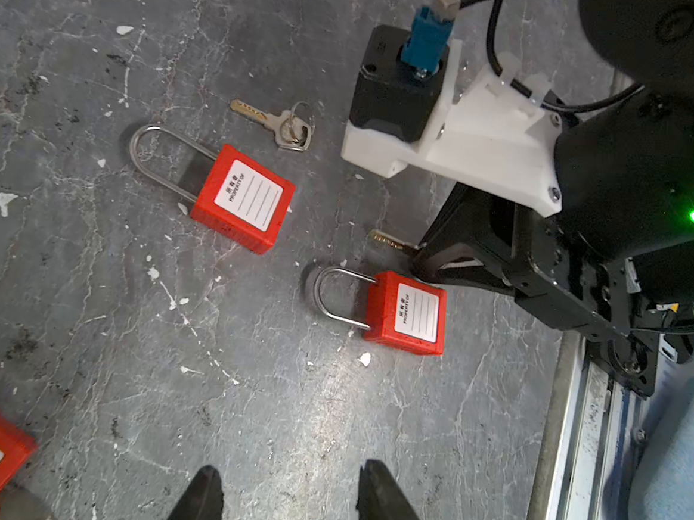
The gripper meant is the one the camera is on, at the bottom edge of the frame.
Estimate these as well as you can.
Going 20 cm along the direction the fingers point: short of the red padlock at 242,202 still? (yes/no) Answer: No.
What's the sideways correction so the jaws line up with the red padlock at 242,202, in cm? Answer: Estimate: 2.3 cm left.
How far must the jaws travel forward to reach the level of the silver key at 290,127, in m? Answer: Around 0.197 m to go.
